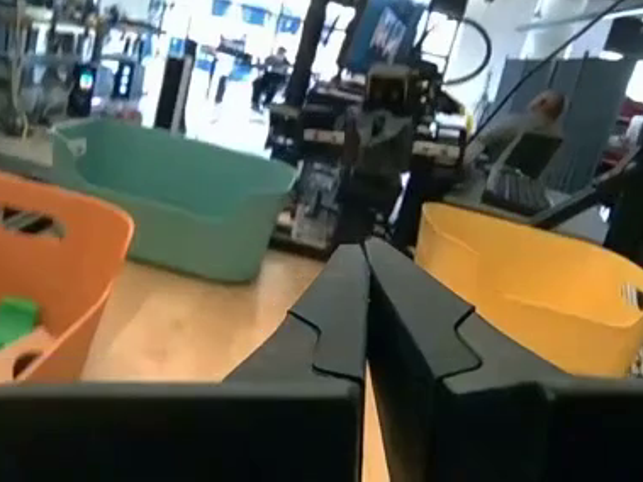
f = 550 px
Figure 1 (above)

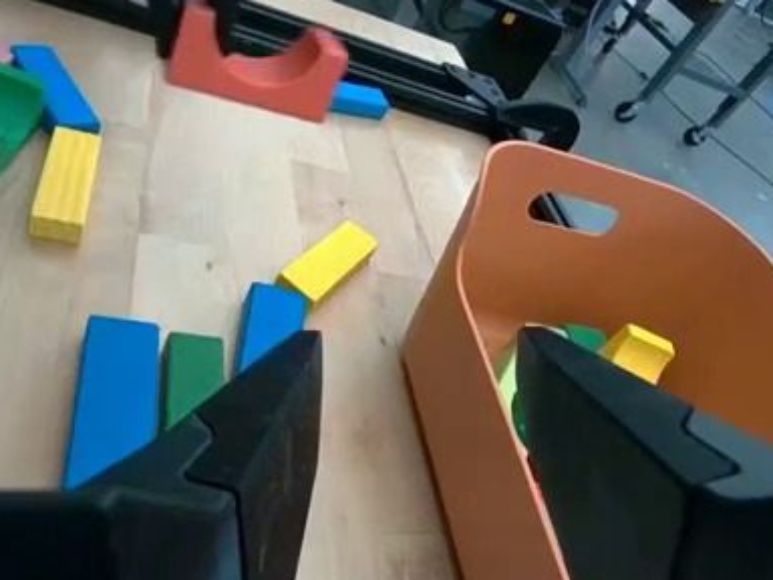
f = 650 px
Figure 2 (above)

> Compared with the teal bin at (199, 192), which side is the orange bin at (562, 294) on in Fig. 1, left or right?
right
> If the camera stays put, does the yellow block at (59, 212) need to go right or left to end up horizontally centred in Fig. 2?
right
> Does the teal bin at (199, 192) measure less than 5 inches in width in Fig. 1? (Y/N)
N
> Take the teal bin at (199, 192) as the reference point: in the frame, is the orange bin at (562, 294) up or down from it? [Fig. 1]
down
